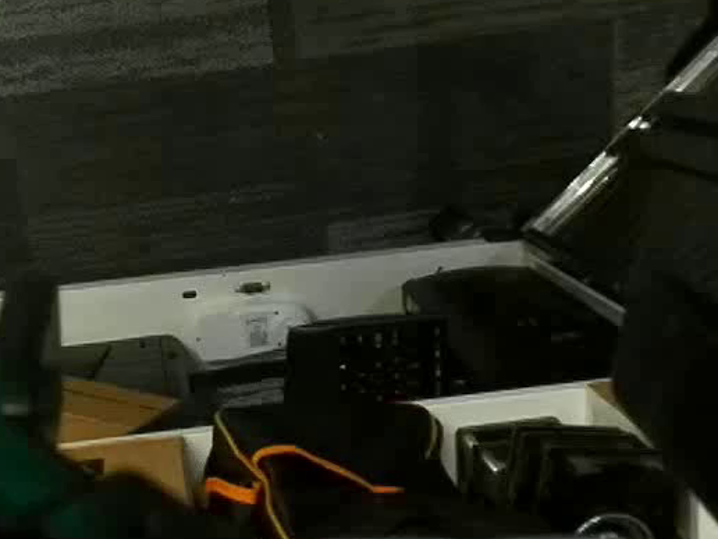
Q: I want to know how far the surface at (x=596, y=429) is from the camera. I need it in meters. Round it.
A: 0.90 m
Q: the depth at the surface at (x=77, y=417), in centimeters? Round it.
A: 97 cm
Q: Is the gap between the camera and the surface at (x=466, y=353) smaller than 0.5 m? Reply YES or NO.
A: NO
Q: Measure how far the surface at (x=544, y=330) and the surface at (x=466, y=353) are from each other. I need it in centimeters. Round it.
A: 9 cm
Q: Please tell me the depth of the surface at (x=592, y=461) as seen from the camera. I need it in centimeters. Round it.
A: 85 cm
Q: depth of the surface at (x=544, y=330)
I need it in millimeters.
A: 1163 mm
